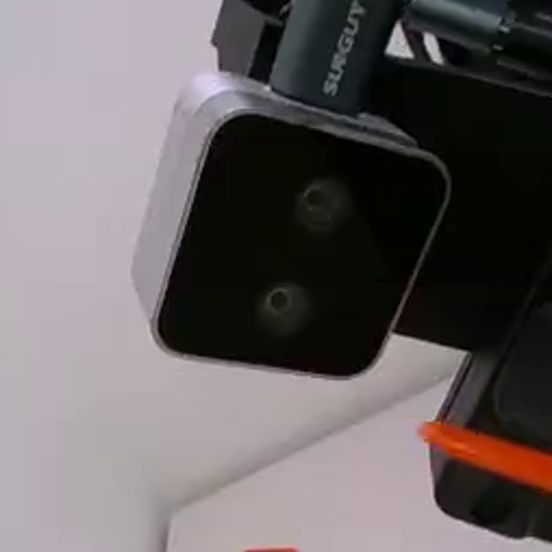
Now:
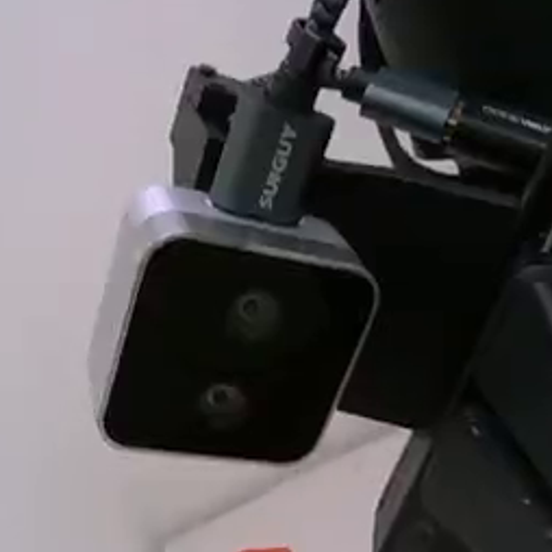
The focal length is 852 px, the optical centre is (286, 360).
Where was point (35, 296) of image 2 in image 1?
[45, 266]
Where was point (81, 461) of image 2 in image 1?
[90, 431]
